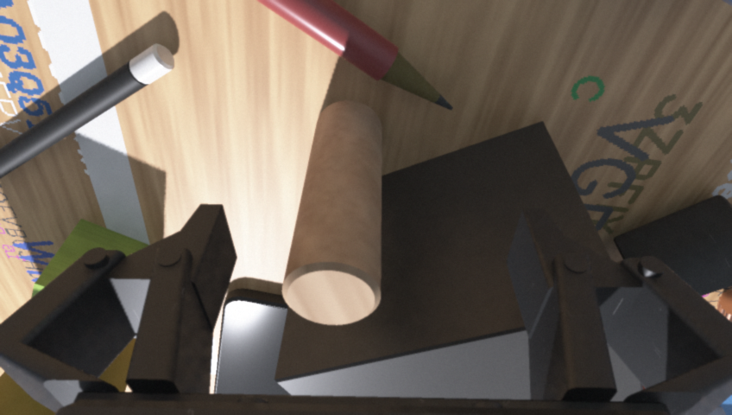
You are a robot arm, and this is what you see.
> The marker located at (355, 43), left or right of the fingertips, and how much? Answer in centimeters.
0.6 left
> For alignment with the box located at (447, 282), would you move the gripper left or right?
right
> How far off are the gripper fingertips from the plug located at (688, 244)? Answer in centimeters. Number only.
14.4
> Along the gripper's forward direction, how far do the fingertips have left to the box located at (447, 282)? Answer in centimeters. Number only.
0.7
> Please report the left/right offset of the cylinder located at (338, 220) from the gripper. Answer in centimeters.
0.9 left
